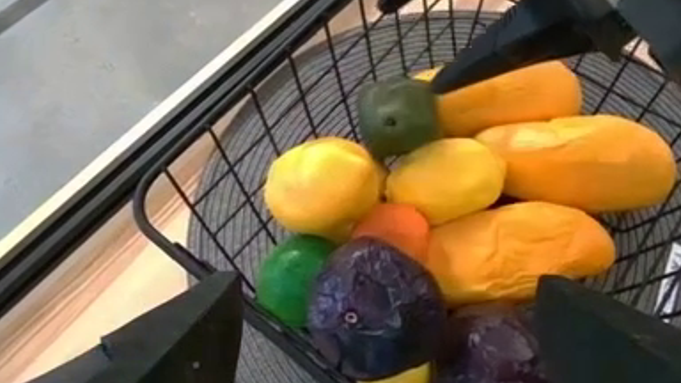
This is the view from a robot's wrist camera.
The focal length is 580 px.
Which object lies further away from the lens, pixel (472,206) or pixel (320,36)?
Pixel (320,36) is the farther one.
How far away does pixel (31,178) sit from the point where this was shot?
About 139.3 centimetres.
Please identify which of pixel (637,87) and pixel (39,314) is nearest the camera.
Pretty sure it's pixel (39,314).
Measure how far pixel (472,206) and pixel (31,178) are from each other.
~135.6 centimetres
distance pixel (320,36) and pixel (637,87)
approx 23.7 centimetres
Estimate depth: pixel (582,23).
Pixel (582,23) sits about 25.1 centimetres away.
